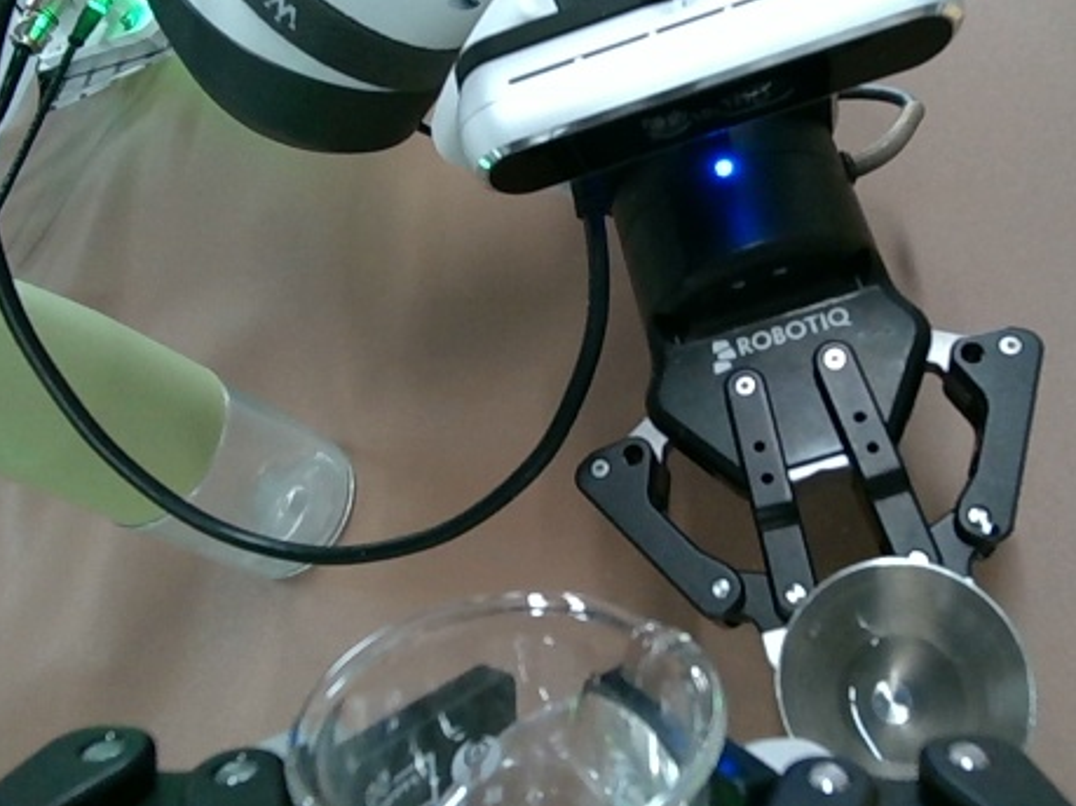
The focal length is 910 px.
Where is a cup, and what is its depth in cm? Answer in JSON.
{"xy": [507, 753], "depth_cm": 13.2}
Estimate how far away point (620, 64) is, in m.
0.208
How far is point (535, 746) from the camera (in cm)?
13.3
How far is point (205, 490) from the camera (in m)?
0.365
